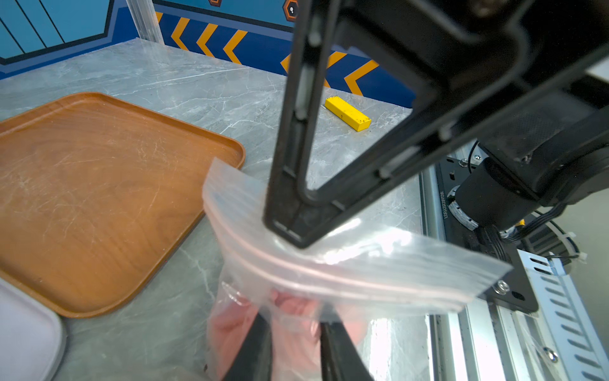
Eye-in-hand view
Reaching the yellow block seen at column 343, row 110 means the fingers travel 8 cm to the right, 3 cm up and 33 cm forward.
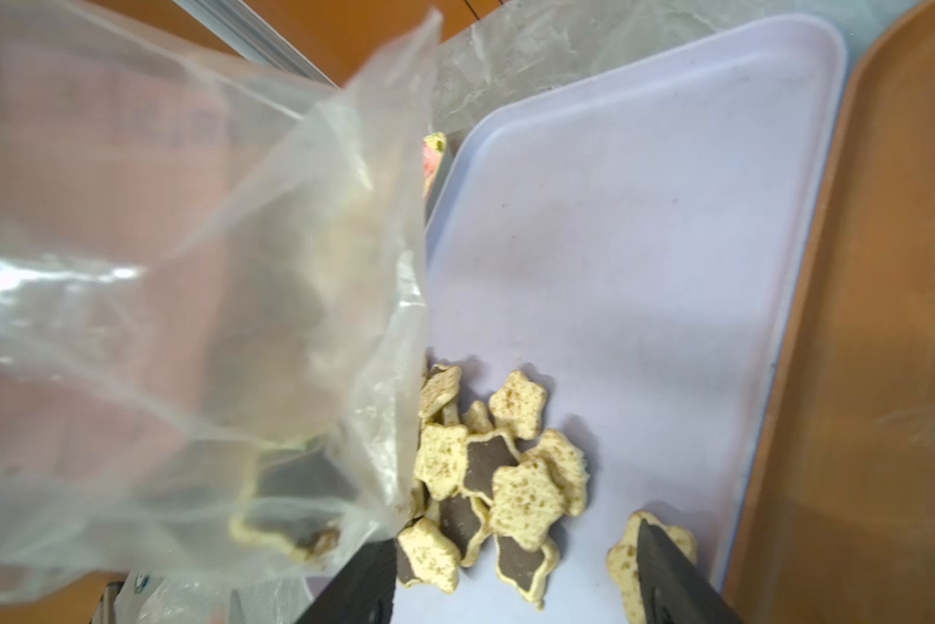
Reaching the wooden tray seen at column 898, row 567 means the fingers travel 9 cm to the right, 0 cm down and 0 cm back.
